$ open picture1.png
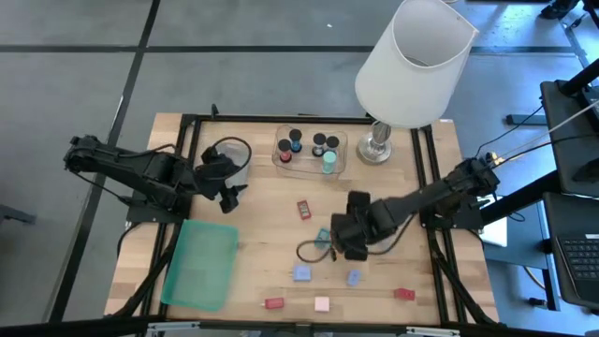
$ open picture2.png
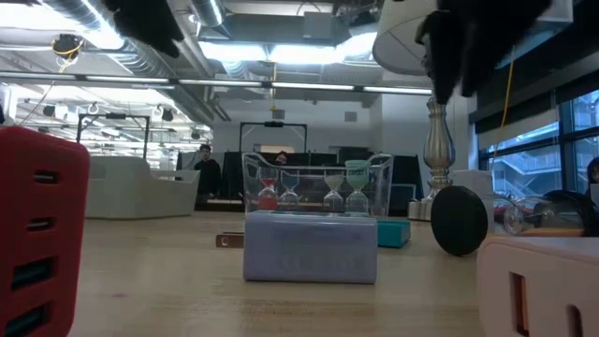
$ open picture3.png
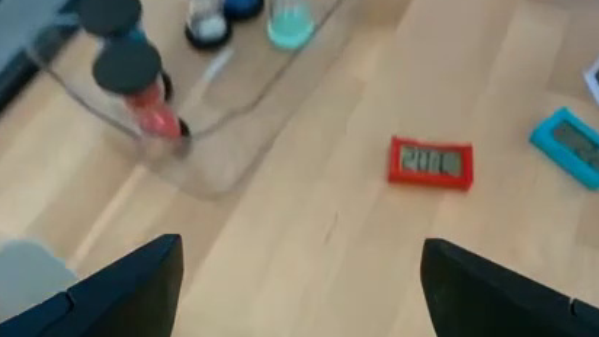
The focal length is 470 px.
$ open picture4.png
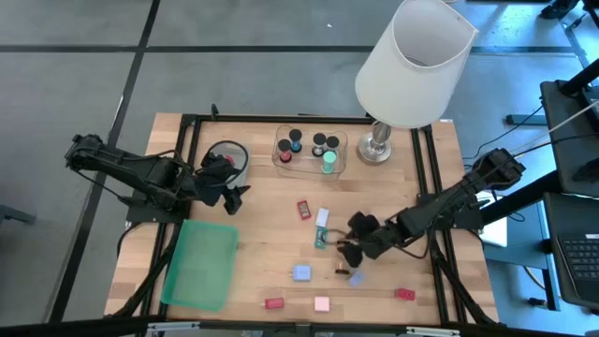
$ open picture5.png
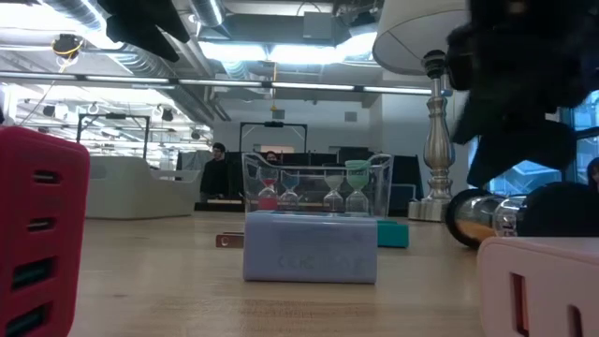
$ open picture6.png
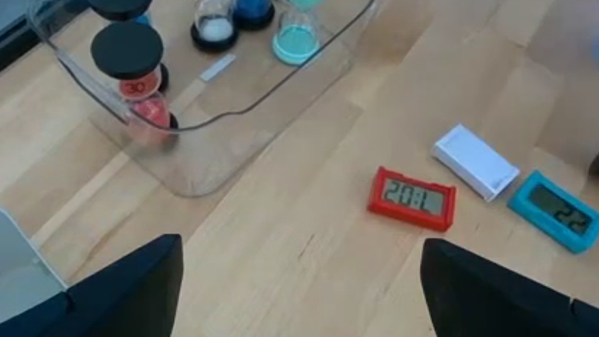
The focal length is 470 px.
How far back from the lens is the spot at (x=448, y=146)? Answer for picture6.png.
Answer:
about 40cm
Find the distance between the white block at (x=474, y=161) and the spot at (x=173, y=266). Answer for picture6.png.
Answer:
about 34cm
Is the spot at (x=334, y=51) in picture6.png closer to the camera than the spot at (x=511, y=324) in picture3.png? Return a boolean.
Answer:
false
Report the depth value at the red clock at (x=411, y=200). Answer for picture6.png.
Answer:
about 37cm
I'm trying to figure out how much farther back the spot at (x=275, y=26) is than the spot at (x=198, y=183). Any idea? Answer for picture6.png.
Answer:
about 11cm
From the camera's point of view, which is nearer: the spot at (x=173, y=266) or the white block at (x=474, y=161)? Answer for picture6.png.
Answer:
the spot at (x=173, y=266)
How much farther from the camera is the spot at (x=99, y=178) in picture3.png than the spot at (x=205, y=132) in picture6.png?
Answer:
9cm
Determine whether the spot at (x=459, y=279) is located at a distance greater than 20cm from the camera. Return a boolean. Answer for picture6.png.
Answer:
false
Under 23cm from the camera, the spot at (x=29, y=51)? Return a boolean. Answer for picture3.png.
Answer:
false
